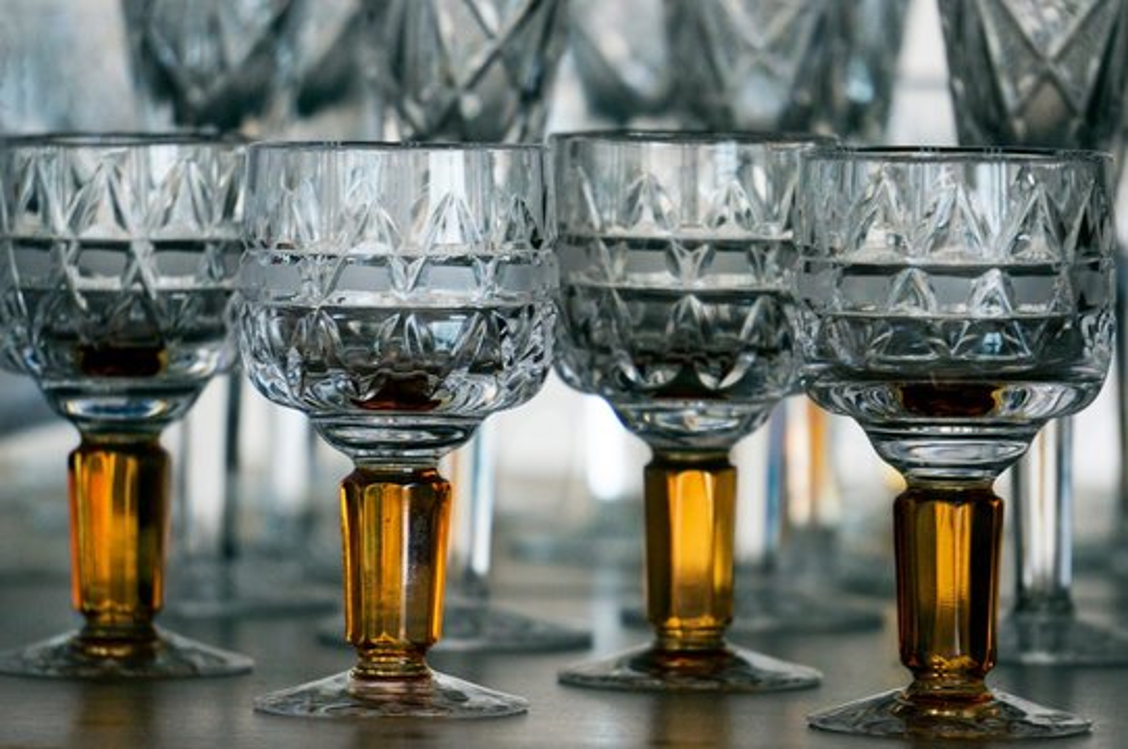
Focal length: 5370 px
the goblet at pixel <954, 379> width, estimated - 65 millimetres
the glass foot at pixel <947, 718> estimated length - 62 millimetres
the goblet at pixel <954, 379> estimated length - 130 millimetres
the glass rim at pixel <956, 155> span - 68 millimetres
